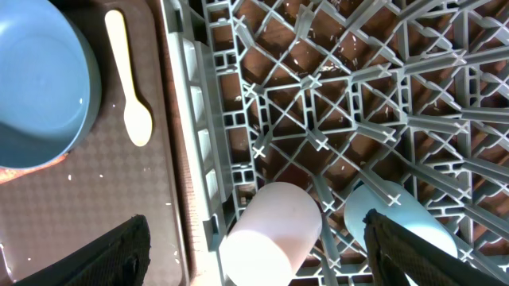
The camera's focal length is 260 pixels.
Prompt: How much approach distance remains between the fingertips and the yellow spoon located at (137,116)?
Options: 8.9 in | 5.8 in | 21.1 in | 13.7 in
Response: 8.9 in

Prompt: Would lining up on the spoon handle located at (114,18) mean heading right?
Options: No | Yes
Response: No

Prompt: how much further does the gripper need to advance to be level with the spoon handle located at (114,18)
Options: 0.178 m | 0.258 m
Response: 0.258 m

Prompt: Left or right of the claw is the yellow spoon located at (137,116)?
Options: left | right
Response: left

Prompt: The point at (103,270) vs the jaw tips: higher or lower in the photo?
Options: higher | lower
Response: lower

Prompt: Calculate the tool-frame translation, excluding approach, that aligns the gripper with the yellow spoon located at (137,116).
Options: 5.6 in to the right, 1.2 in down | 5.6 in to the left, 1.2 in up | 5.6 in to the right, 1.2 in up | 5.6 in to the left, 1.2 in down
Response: 5.6 in to the left, 1.2 in down

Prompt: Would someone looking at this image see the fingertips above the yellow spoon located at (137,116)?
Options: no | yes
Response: no

